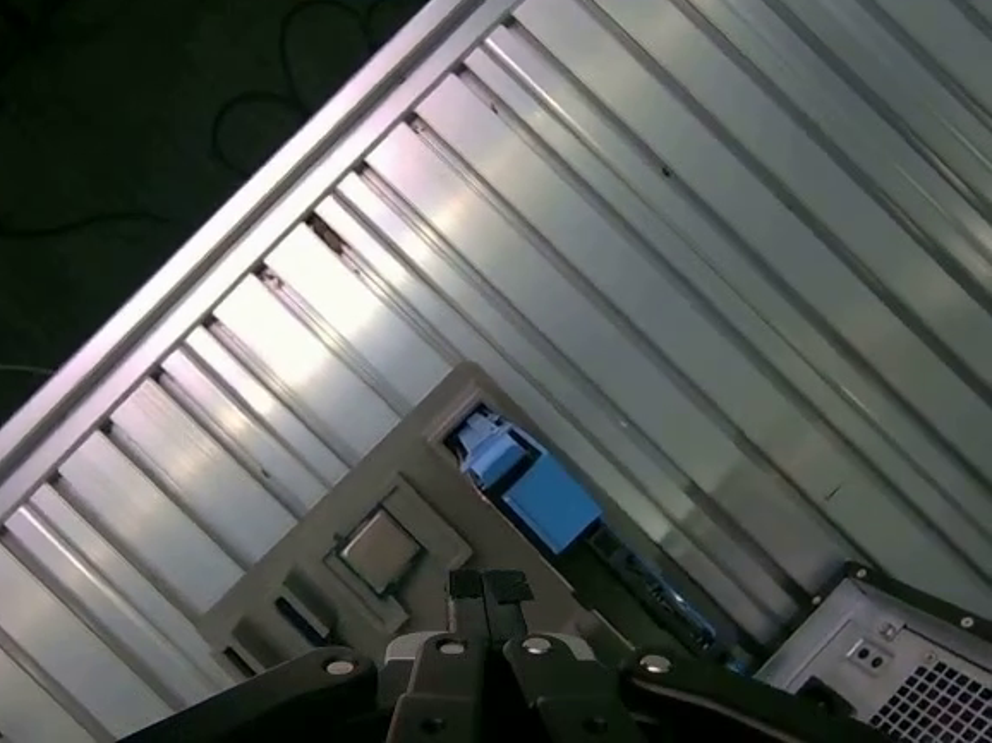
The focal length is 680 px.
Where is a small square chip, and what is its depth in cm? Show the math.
Position in the image: (378, 548)
Endpoints: (360, 577), (404, 529)
Size in the image = √((404 − 360)² + (577 − 529)²) = 65 px
True size ≈ 3.3 cm
Distance from the camera = focal length × true size / size in the image = 680 × 3.3 / 65 = 34.5 cm
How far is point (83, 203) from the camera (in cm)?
118.9
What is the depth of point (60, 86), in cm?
119.1
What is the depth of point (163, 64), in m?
1.202
